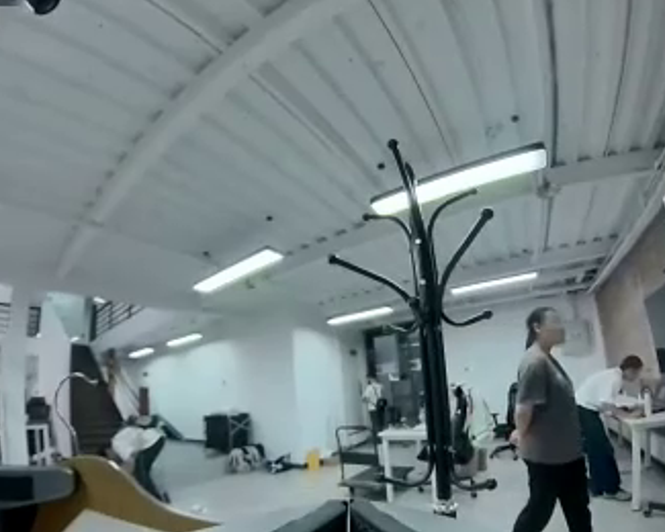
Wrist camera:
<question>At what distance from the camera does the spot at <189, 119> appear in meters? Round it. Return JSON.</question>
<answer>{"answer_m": 1.6}</answer>
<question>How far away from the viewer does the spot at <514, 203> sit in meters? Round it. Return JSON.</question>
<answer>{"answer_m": 3.0}</answer>
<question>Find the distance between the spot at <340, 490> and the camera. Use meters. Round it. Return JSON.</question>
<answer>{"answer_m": 3.0}</answer>
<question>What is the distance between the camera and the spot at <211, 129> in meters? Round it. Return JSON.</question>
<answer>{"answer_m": 2.0}</answer>
